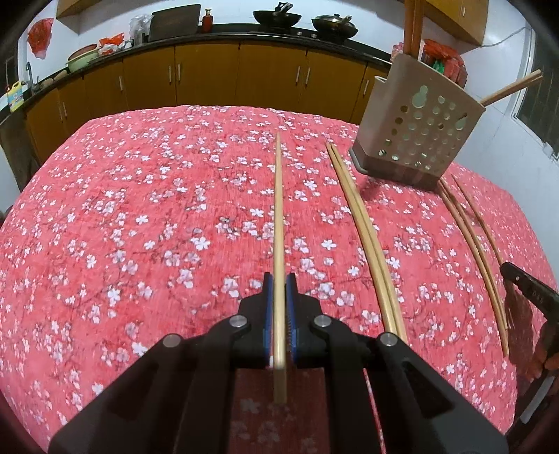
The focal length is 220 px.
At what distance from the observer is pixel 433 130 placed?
0.17m

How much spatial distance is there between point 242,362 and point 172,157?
0.21 meters

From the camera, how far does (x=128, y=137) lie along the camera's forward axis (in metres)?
0.23

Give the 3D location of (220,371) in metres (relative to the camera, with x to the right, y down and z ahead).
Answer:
(-0.018, 0.044, 0.054)

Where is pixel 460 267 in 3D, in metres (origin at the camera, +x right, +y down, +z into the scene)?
(0.188, 0.041, 0.160)

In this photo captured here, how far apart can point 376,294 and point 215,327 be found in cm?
11.3

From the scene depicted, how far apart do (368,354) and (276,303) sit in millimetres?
54

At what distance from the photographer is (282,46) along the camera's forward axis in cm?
88.4

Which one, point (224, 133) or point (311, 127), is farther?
point (311, 127)

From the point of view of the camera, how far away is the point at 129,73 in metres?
0.83

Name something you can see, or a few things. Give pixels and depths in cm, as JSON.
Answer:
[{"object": "perforated holder", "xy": [416, 129], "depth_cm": 17.6}]

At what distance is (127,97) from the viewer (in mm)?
967

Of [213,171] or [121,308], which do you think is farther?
[213,171]

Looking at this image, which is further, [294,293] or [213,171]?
[213,171]

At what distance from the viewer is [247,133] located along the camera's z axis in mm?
248

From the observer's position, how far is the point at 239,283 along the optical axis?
129 millimetres

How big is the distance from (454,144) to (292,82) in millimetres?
1182

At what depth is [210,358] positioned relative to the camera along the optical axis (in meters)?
0.06
